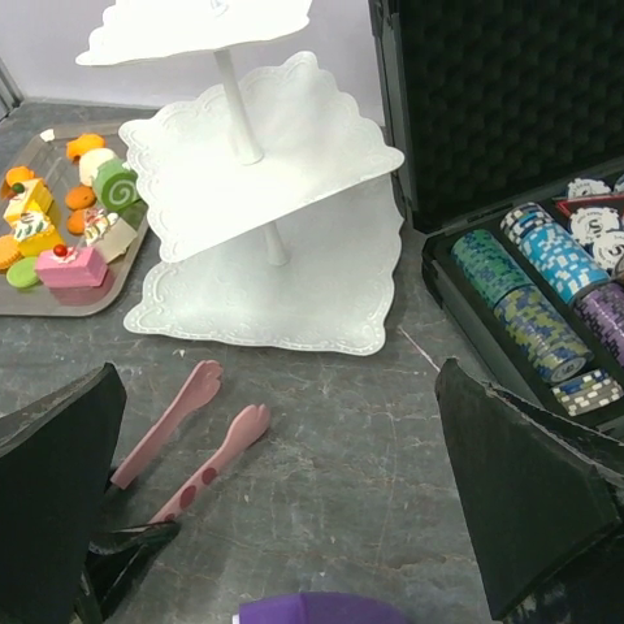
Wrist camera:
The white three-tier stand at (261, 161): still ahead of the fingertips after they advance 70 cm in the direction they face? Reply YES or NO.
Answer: NO
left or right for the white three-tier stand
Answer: Left
